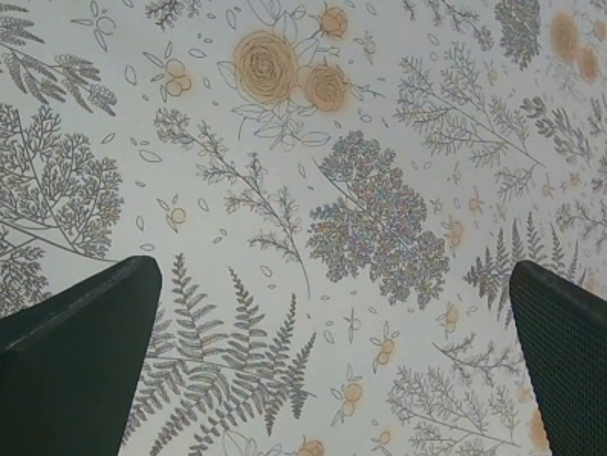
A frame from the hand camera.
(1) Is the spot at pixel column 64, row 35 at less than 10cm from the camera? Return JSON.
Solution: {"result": false}
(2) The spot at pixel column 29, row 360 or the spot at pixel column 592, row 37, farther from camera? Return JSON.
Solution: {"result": "spot at pixel column 592, row 37"}
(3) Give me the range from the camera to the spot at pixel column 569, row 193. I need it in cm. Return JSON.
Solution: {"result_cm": 49}
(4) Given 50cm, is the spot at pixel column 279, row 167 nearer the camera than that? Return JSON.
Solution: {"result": true}
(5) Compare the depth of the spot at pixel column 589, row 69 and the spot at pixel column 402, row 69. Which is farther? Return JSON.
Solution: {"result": "spot at pixel column 589, row 69"}
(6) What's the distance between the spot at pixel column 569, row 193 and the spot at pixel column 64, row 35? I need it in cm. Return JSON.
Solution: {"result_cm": 40}
